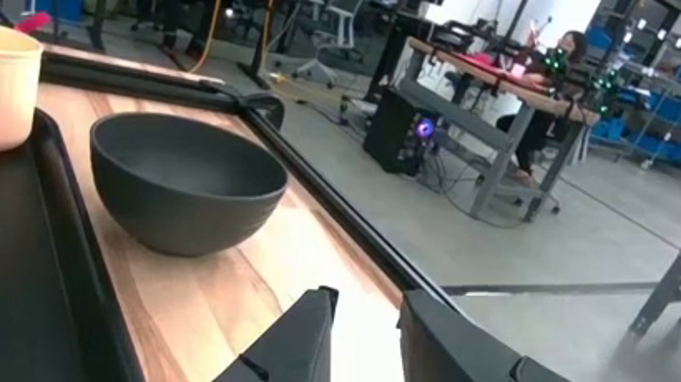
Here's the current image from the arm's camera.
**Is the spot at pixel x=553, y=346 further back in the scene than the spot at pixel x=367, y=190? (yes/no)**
no

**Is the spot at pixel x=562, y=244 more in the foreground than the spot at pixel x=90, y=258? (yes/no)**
no

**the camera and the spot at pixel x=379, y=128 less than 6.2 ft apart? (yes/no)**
no

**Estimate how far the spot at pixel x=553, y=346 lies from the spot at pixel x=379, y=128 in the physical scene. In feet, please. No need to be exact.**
around 6 ft

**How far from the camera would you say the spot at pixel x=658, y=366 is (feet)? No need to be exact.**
around 7 ft

